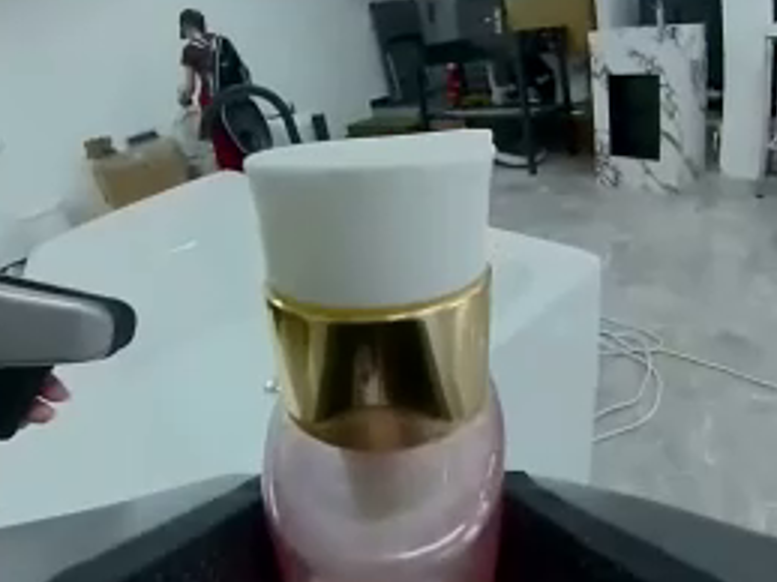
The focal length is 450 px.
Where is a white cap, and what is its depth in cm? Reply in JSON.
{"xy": [367, 217], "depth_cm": 5.8}
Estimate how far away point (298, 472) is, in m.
0.067
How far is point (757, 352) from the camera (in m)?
1.009
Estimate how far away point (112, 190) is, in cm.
280.1
